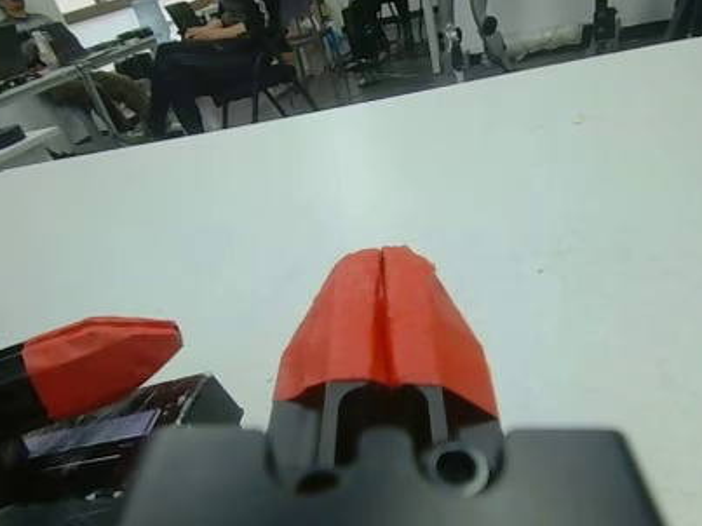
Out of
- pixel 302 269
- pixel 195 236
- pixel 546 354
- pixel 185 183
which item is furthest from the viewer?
pixel 185 183

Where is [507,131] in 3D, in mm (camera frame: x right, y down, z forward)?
(114, -95, 380)

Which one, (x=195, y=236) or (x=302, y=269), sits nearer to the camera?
(x=302, y=269)

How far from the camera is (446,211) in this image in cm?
30.8

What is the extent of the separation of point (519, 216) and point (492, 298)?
2.80 inches

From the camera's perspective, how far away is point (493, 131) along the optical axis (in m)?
0.386

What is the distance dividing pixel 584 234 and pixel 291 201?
0.206m

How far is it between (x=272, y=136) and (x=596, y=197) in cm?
33.0

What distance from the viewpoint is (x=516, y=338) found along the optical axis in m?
0.207

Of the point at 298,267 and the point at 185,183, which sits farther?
the point at 185,183

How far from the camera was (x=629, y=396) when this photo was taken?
169 mm

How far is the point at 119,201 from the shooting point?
48.6 cm

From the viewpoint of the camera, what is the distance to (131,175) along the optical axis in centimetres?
54.0

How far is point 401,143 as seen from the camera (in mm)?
415

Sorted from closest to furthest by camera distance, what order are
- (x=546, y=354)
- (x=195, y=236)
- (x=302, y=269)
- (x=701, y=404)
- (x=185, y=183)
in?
(x=701, y=404)
(x=546, y=354)
(x=302, y=269)
(x=195, y=236)
(x=185, y=183)

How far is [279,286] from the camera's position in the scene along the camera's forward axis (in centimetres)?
29.1

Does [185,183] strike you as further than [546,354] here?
Yes

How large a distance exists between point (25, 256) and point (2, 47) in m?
2.881

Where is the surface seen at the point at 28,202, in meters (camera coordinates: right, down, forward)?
(-0.331, -0.060, 0.560)

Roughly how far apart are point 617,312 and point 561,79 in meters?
0.298

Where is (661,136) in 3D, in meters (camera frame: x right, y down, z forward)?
(0.188, -0.076, 0.312)

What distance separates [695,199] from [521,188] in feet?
0.294

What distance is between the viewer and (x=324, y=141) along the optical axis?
467mm
